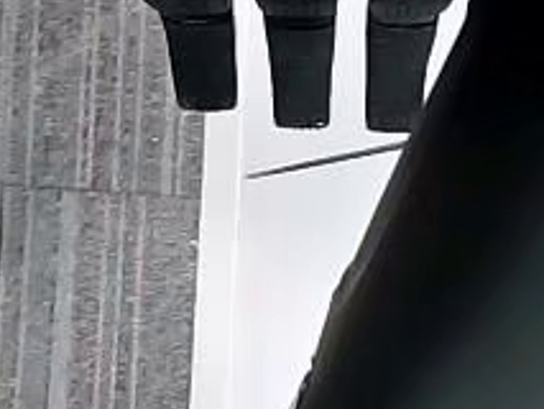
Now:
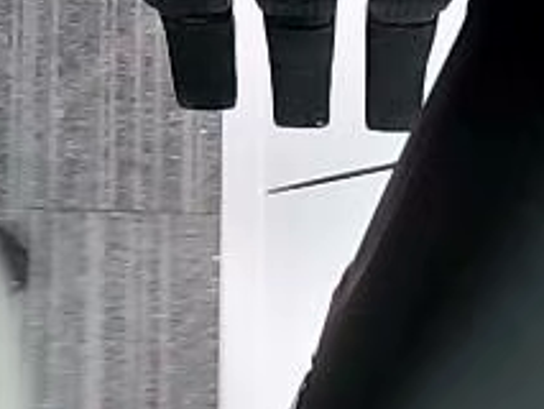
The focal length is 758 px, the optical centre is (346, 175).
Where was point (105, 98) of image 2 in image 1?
[86, 76]
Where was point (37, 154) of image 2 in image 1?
[13, 130]
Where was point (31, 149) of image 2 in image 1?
[8, 124]
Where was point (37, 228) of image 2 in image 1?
[10, 205]
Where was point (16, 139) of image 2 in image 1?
out of view
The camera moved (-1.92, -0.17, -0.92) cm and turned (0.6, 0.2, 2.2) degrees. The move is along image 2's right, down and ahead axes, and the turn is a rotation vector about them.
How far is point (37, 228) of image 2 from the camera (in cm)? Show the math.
Match in image 1: (10, 205)
Lens distortion: small
With the camera's turn undone = (10, 205) rotated by (-0.6, -0.2, -2.2) degrees = (8, 226)
Disparity in x = 8 - 37 = -29 px
Pixels from centre = 8 - 346 = -338 px
Depth = (focal length · move right - pixels from centre · move ahead) / disparity = (758 · (-1.92) - (-338) · (-0.92)) / (-29) = (-1455.36 - 310.96) / (-29) = -1766.32 / (-29) = 60.9 cm
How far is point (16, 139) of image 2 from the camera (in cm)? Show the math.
Match in image 1: out of view, so can't triangulate
Depth ≈ 60.4 cm
